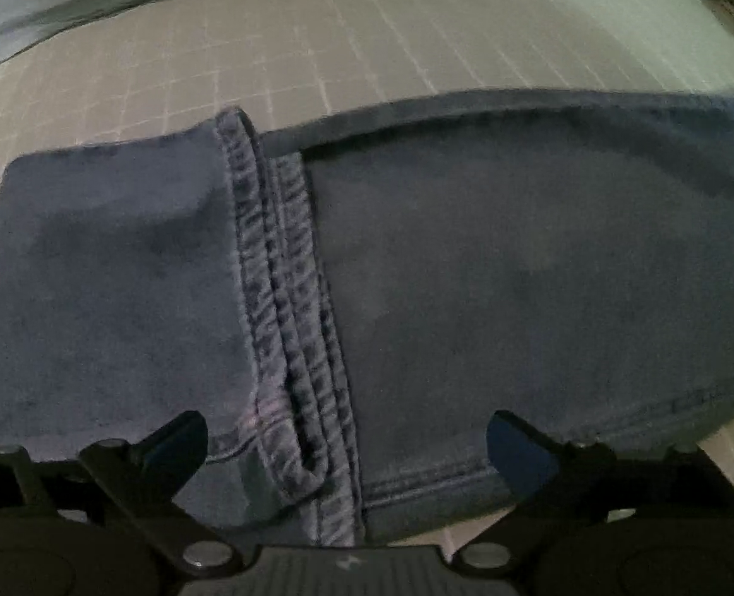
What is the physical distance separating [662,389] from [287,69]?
32.3cm

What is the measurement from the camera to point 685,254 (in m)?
0.236

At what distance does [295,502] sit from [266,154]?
17.8 cm

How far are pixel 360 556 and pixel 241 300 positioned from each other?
0.160 meters

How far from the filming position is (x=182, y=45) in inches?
13.68

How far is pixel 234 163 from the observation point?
0.227 meters

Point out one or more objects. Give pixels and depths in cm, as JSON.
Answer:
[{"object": "half-folded grey-blue denim jeans", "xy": [537, 257], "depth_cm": 23.2}, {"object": "stitched hems", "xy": [285, 302], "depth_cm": 20.6}, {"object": "green gridded mat", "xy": [411, 30], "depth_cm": 35.0}]

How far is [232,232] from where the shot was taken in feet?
0.717

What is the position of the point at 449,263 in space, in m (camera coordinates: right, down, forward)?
(0.040, -0.017, 0.229)

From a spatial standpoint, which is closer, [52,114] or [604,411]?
[604,411]

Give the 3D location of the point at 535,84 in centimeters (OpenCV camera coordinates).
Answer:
(12.9, -16.2, 31.7)

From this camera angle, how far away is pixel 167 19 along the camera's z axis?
0.377 meters

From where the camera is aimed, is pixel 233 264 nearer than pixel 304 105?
Yes

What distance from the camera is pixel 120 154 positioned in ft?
0.768

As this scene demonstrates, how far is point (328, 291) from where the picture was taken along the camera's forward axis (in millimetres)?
218

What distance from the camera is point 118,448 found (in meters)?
0.092

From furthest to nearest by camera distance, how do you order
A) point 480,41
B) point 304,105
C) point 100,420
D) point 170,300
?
point 480,41, point 304,105, point 170,300, point 100,420

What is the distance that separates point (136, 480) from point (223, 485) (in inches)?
4.05
